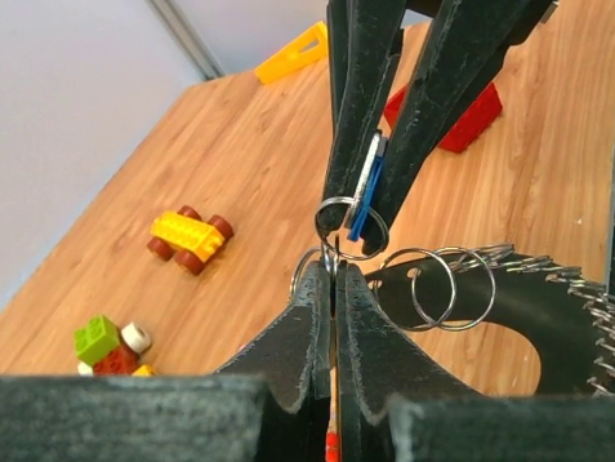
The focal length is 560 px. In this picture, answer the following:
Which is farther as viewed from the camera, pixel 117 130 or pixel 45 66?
pixel 117 130

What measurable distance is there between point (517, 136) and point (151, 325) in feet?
1.247

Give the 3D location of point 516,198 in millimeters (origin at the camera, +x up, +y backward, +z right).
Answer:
(25, -420, 161)

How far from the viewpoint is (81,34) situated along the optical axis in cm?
83.5

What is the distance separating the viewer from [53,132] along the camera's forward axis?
801 mm

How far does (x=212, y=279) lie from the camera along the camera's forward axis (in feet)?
1.806

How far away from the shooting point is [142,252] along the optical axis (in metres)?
0.656

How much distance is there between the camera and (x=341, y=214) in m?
0.132

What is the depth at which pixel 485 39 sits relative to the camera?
0.112 metres

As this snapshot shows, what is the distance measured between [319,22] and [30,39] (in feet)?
1.328

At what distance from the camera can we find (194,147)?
0.789 metres

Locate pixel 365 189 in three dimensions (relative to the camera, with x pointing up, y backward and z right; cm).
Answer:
(1.0, -12.8, 1.4)

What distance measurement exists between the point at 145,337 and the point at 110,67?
0.524 m

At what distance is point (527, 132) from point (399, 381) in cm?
44.1

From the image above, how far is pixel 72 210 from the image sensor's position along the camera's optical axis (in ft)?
2.698

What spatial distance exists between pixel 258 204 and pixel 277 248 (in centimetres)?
8.8

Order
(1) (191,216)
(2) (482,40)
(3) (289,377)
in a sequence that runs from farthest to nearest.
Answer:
(1) (191,216) > (2) (482,40) > (3) (289,377)

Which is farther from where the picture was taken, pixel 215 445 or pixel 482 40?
pixel 482 40

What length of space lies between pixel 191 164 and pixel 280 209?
0.764 feet

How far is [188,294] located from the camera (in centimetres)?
55.1

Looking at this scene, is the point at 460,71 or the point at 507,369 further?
the point at 507,369

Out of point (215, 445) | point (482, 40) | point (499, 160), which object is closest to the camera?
point (215, 445)

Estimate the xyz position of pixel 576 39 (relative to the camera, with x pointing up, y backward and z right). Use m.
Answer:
(0.186, -0.518, 0.262)
